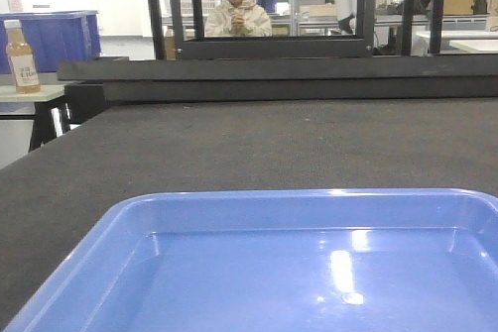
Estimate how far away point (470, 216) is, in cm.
42.4
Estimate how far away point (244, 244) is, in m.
0.412
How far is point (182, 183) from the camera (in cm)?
56.3
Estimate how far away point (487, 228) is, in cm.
39.6
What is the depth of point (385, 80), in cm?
96.4
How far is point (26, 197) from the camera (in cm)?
53.6
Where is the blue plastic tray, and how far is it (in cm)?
(430, 308), 32.0 cm
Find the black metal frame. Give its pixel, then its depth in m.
(362, 46), 1.699 m
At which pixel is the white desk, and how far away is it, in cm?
(472, 40), 302.9 cm
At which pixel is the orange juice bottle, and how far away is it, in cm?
(26, 77), 139.4 cm
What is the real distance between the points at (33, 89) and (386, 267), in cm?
137.7
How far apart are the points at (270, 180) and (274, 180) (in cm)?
0.5
